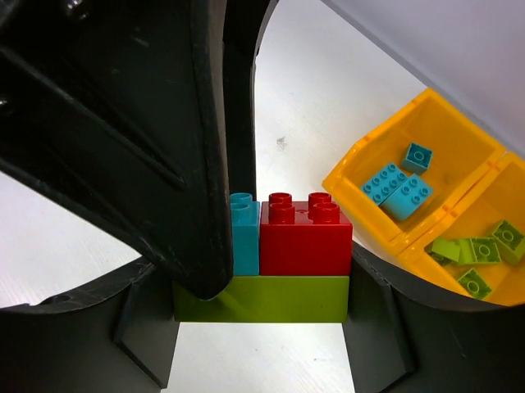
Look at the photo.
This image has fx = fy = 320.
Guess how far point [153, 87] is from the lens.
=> approximately 7.3 cm
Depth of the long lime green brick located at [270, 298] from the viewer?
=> approximately 11.5 cm
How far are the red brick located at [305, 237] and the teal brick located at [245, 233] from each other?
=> approximately 2.0 cm
